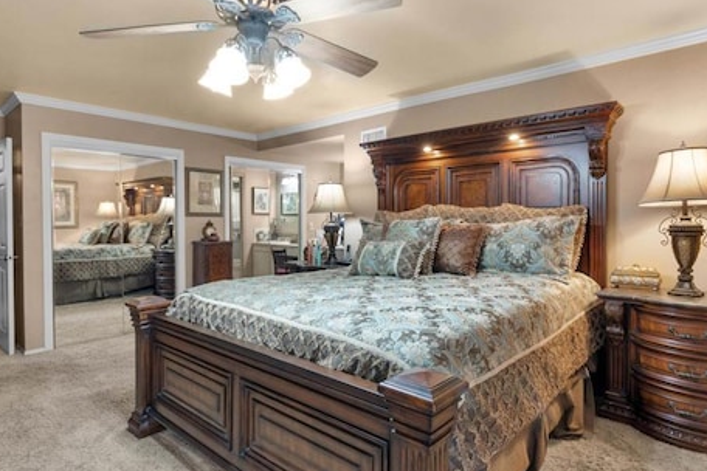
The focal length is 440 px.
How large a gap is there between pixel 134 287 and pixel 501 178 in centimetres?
541

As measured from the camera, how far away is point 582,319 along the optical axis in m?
2.52

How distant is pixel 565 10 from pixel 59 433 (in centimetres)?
374

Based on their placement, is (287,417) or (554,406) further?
(554,406)

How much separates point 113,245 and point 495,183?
5.35 m

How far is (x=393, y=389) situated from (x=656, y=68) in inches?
116

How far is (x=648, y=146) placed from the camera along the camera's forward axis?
2.87 m

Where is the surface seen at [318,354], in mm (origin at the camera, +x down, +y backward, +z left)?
(436, -1640, 125)

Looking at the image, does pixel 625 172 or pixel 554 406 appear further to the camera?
pixel 625 172

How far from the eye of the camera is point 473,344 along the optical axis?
1.53 metres

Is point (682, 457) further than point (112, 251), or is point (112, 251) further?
point (112, 251)

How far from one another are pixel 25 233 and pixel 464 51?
419cm

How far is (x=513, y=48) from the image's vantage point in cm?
297

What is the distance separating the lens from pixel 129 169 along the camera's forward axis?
6085mm

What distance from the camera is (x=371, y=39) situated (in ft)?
9.43

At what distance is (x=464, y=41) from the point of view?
2.87 meters

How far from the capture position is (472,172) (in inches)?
144

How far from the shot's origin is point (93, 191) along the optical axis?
20.3 feet

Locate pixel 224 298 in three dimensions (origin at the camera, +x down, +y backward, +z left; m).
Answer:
(0.31, -2.25, 0.64)

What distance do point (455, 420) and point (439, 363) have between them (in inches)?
7.4

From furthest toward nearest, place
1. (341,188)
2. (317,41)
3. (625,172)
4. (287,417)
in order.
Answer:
1. (341,188)
2. (625,172)
3. (317,41)
4. (287,417)

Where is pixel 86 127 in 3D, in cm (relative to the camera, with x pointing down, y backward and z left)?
(-109, -456, 268)

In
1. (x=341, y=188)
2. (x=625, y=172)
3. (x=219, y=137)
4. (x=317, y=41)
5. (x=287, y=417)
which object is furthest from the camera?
(x=219, y=137)
